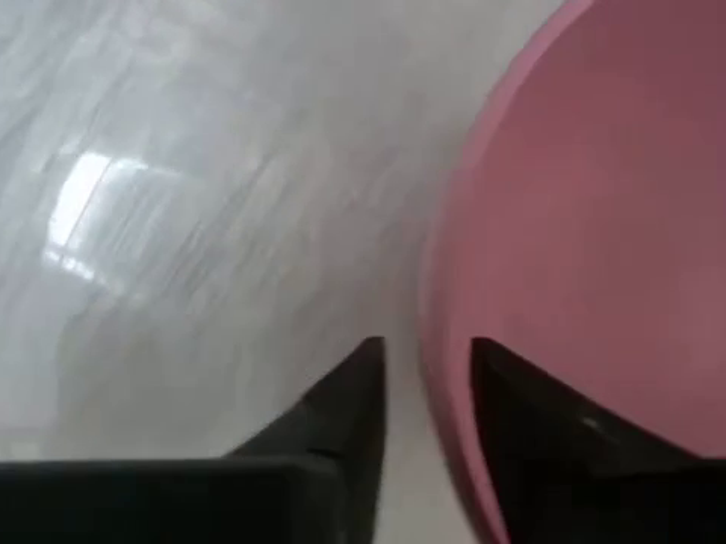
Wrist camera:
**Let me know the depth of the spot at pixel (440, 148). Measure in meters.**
About 0.176 metres from the camera.

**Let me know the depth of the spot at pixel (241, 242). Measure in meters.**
About 0.154 metres from the camera.

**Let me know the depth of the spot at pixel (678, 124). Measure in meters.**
About 0.134 metres from the camera.

